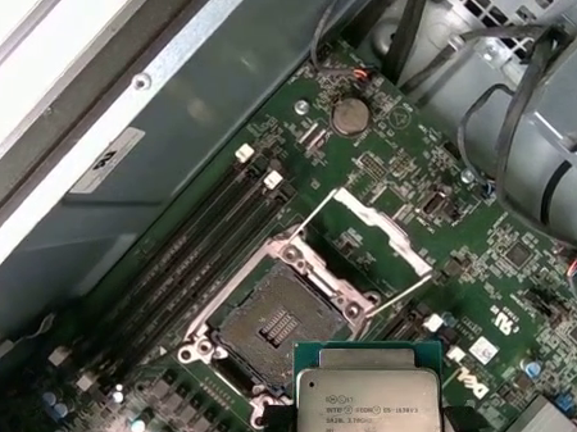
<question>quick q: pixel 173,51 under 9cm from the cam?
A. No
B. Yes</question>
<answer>A</answer>
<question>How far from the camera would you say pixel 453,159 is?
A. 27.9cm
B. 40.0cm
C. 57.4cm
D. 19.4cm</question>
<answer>A</answer>
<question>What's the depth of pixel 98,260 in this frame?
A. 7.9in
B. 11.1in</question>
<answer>B</answer>
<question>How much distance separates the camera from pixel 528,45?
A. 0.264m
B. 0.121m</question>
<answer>A</answer>
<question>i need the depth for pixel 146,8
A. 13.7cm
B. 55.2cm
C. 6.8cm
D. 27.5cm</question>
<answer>A</answer>
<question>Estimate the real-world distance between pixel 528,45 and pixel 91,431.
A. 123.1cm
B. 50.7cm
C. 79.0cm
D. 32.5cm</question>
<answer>D</answer>
